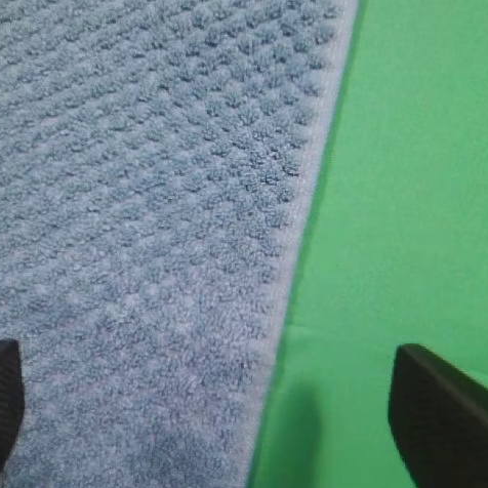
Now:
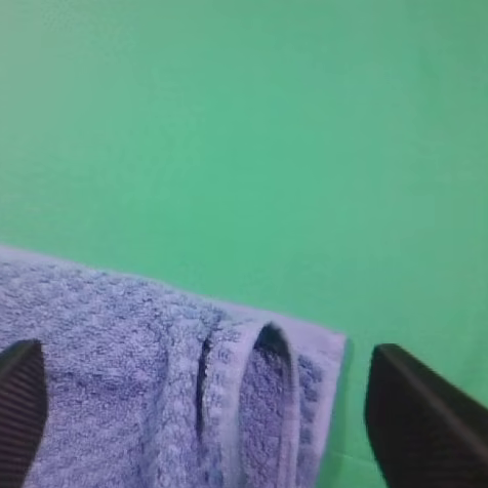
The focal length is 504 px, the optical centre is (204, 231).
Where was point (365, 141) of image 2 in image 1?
out of view
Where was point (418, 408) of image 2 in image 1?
on the gripper
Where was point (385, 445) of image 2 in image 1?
on the gripper
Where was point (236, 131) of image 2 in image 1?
out of view
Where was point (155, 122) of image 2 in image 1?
out of view
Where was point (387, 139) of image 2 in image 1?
out of view
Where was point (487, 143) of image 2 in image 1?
out of view
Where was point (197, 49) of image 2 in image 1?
out of view
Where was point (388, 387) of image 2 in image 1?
on the gripper
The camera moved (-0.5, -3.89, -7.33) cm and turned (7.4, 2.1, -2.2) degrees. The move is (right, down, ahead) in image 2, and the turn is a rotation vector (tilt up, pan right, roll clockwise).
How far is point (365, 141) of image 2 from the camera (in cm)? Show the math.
In image 1: out of view, so can't triangulate
Estimated depth ~ 26.2 cm
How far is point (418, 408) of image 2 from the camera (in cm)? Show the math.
In image 1: it moves with the camera, so can't triangulate
Estimated depth ~ 9.4 cm
